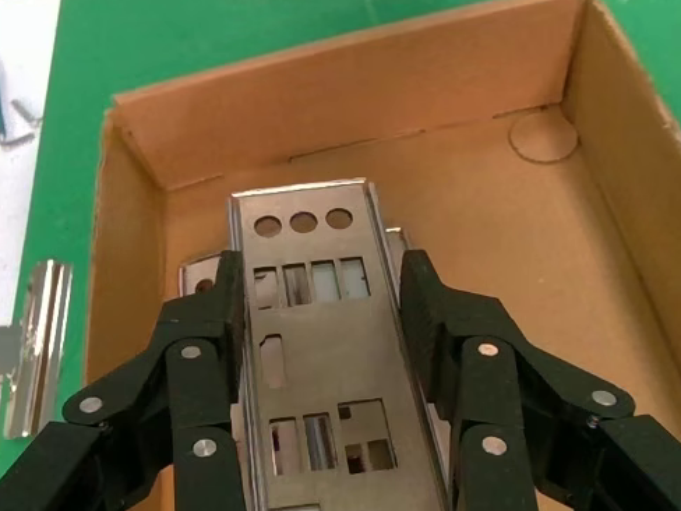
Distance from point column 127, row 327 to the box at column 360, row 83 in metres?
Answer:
0.124 m
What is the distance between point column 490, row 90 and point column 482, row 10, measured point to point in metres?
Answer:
0.035 m
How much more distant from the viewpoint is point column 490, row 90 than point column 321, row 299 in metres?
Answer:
0.071 m
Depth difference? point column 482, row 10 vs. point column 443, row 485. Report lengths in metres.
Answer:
0.075 m
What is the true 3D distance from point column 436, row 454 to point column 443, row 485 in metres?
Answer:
0.007 m
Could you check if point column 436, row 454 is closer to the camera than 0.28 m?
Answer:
yes
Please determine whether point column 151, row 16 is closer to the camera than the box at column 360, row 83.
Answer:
no
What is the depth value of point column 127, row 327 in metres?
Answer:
0.205 m
